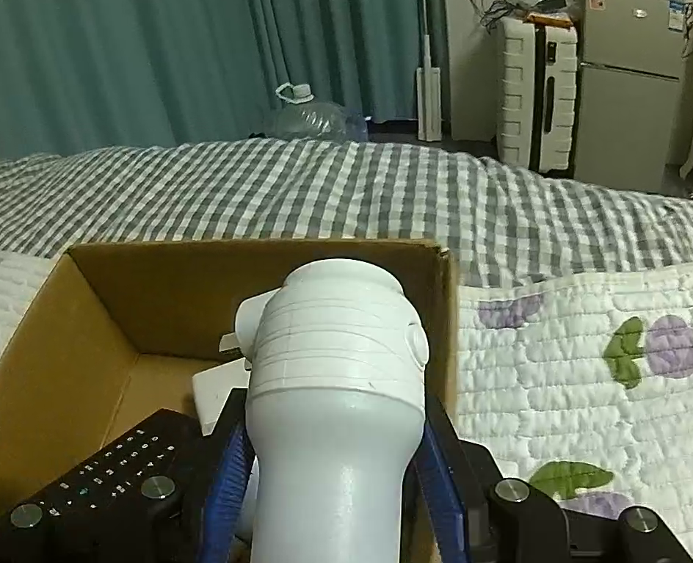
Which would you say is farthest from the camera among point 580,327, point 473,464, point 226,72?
point 226,72

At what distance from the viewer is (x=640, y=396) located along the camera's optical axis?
8.49 inches

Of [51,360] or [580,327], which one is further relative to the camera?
[580,327]

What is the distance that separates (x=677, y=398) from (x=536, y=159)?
155.2 cm

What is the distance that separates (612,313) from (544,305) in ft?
0.152

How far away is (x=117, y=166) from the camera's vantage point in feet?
1.695

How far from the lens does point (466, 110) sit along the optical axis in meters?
1.939

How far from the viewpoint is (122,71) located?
1.228m

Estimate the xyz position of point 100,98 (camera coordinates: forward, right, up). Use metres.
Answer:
(1.177, -0.760, 0.572)

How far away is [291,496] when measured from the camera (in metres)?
0.085

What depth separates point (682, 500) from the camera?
0.163 meters

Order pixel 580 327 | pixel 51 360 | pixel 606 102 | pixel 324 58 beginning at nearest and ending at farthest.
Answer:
1. pixel 51 360
2. pixel 580 327
3. pixel 606 102
4. pixel 324 58

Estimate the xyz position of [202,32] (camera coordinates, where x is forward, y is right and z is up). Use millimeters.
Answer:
(1570, -578, 1010)

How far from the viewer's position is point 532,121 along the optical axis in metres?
1.468

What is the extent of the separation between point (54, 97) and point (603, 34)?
174.6 centimetres

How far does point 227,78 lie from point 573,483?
1989 mm

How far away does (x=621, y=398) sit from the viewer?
0.724 ft

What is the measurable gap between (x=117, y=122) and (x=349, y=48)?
1159mm

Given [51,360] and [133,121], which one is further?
[133,121]

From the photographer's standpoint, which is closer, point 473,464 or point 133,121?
point 473,464

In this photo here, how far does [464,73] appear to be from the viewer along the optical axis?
182.0cm

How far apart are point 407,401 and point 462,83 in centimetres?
204.9

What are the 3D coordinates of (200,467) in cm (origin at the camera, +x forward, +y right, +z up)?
(8.1, -2.9, -3.7)
